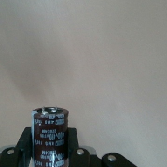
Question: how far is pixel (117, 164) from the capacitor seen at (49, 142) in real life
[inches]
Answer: Approximately 1.9 inches.

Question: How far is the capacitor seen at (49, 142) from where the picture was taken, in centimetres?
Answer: Approximately 13.0 centimetres.

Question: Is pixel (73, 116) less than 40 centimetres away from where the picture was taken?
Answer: Yep.

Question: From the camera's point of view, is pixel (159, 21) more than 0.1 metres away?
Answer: Yep.

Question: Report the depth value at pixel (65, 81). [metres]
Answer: Approximately 0.240 metres.

